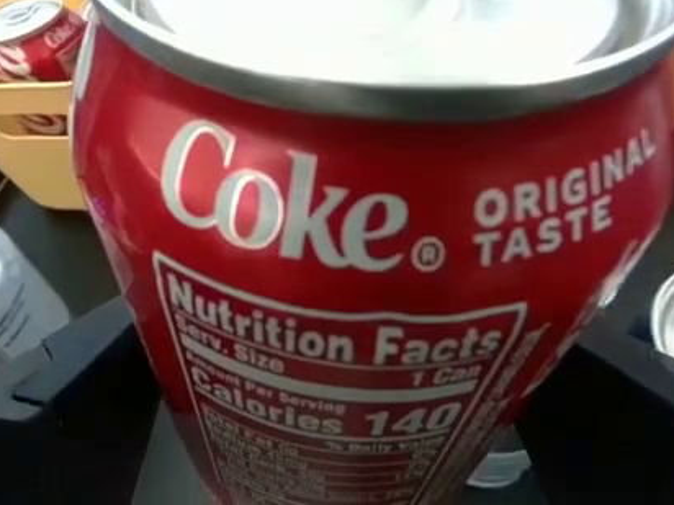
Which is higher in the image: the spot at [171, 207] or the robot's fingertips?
the spot at [171, 207]
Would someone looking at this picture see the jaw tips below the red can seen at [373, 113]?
yes
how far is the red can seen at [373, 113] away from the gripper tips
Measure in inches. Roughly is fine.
3
